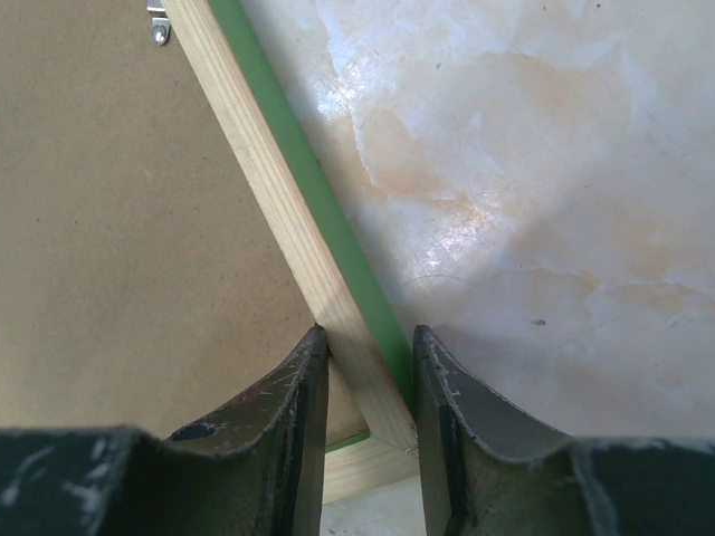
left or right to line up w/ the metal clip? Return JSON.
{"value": "left"}
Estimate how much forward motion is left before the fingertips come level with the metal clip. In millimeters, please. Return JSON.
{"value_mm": 85}
